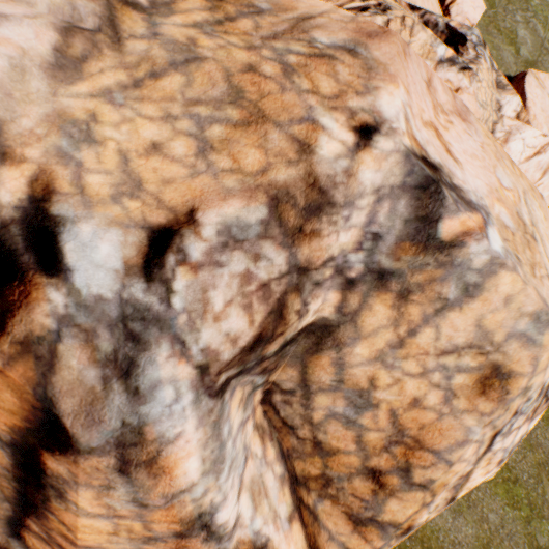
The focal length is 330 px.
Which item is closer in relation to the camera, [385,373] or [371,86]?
[371,86]

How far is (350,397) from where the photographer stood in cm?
376

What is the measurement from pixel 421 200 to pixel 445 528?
9.04 meters

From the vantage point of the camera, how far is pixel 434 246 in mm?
3183

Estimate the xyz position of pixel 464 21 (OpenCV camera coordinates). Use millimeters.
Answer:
(8106, -10760, 13918)

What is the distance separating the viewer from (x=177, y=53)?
2.95 metres

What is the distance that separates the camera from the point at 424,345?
3.53 metres

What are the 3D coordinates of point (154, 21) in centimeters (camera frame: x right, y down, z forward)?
(-110, -234, 313)

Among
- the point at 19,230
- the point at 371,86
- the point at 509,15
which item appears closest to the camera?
the point at 19,230

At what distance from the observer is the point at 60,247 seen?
238cm

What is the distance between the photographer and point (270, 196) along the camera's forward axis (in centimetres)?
264

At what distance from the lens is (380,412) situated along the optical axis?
3.74 meters

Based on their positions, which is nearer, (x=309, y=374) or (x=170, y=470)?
(x=170, y=470)

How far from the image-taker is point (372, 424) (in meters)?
3.80

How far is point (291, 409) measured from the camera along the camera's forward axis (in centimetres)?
400

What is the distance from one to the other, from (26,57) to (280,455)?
15.0ft

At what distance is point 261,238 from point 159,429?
5.53ft

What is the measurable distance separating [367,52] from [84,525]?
16.4 feet

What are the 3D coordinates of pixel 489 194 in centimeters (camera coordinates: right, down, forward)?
(252, -94, 380)

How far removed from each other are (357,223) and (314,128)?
927 millimetres

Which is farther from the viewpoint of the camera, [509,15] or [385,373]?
[509,15]

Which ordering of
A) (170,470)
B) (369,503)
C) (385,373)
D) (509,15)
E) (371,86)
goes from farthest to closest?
(509,15) > (369,503) > (385,373) > (371,86) > (170,470)

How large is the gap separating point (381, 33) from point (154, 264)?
3.25 meters
